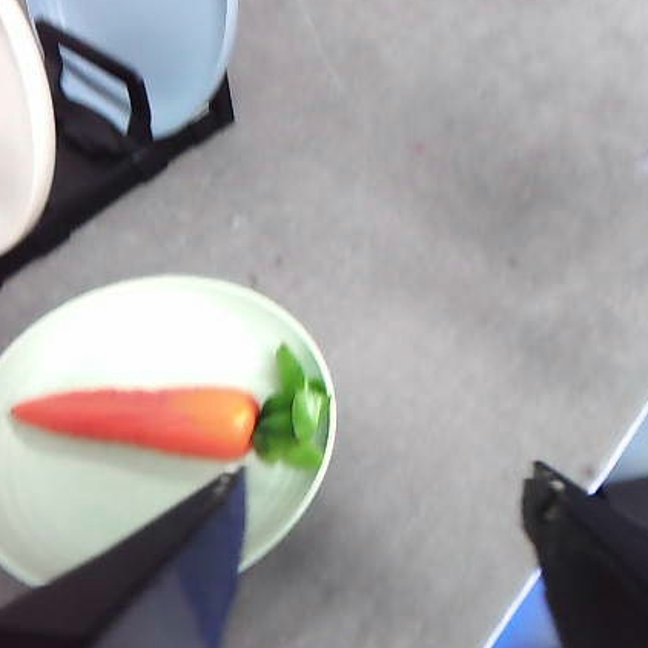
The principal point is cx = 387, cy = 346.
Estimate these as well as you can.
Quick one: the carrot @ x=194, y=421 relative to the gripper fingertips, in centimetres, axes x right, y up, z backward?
[-10.9, -1.5, -26.0]

